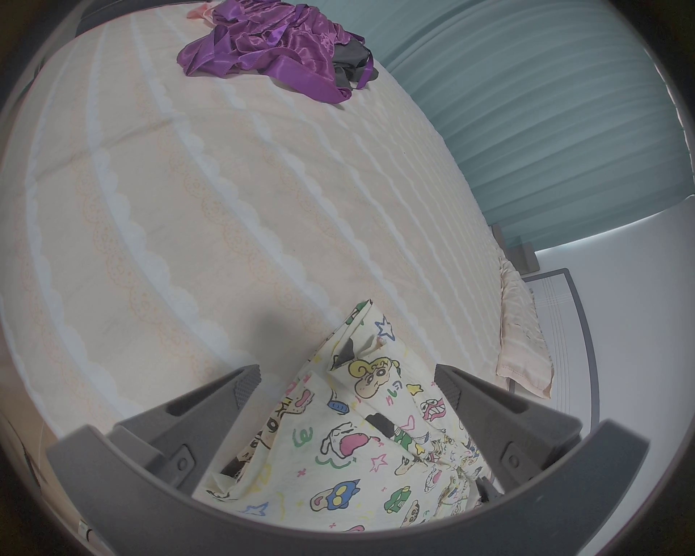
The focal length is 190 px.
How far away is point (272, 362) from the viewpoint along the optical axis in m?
0.123

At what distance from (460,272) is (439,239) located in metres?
0.108

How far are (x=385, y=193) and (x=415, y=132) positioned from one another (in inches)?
17.92

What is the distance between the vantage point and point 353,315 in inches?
6.86

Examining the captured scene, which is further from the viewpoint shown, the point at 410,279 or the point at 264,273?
the point at 410,279

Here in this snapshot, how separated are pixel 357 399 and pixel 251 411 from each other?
0.087m

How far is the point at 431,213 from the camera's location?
1.185ft

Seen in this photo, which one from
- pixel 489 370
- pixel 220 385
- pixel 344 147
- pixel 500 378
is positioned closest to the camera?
pixel 220 385

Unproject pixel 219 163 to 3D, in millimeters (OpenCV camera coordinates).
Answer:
(-107, -97, 125)

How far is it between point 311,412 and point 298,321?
0.071 metres

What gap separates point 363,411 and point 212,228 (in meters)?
0.193

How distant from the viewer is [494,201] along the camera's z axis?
1.098 metres

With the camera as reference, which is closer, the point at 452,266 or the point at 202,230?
the point at 202,230

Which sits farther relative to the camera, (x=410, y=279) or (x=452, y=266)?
(x=452, y=266)

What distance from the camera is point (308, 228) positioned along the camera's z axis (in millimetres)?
167

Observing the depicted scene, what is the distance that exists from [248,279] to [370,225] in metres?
0.152

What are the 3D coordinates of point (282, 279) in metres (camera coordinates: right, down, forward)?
(-0.050, 0.001, 0.142)

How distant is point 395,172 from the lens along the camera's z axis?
1.005 ft

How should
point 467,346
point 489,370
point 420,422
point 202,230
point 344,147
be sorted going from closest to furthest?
point 202,230 → point 420,422 → point 344,147 → point 467,346 → point 489,370

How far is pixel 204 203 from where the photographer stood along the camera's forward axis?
114 mm

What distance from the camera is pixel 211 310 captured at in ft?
0.348

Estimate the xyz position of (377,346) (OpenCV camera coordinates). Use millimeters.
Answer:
(30, 65, 170)

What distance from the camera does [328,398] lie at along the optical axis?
13.2cm
